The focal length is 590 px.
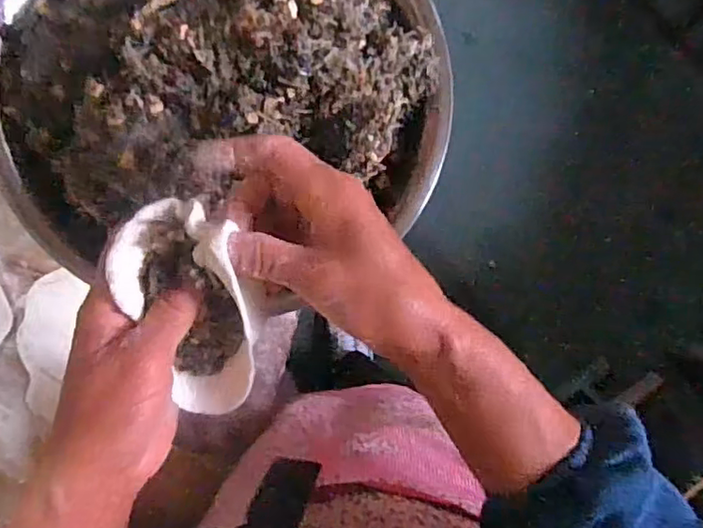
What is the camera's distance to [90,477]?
262 millimetres

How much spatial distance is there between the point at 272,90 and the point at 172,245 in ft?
0.43

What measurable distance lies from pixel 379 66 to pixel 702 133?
1.10 meters

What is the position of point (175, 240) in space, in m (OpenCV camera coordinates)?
(-0.084, -0.011, 0.282)

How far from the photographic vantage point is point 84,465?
26.1 cm

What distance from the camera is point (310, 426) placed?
0.62 metres

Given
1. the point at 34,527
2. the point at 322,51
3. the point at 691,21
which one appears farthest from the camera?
the point at 691,21

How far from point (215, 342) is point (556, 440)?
0.18m

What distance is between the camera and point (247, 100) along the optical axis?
0.35m

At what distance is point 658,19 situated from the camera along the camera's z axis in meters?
1.25

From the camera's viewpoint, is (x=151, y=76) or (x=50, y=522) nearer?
(x=50, y=522)

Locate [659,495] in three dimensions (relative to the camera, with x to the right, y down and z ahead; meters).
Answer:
(0.153, 0.115, 0.294)

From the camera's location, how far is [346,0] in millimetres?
391

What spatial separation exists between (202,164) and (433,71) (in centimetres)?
20.5

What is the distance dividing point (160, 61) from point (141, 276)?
13.4 cm

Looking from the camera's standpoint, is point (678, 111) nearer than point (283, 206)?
No

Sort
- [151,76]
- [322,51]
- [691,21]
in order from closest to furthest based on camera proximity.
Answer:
[151,76] < [322,51] < [691,21]

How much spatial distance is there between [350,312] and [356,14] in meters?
0.22

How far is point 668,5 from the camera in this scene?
1217 millimetres

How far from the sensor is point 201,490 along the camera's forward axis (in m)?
0.58

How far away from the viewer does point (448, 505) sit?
1.349 feet

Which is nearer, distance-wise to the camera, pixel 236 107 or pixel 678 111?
pixel 236 107

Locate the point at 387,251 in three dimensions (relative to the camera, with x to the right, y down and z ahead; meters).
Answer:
(0.017, -0.006, 0.275)
